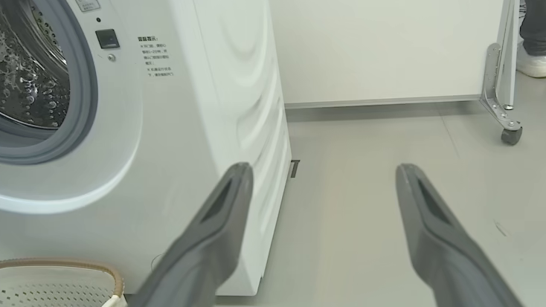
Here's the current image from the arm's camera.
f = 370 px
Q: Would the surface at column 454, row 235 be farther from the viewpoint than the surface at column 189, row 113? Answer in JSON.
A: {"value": false}
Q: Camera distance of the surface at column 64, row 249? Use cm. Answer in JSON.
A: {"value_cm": 60.5}
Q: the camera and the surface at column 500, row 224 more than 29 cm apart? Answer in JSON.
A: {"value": true}
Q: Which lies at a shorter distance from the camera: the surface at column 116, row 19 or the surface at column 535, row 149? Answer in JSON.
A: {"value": "surface at column 116, row 19"}
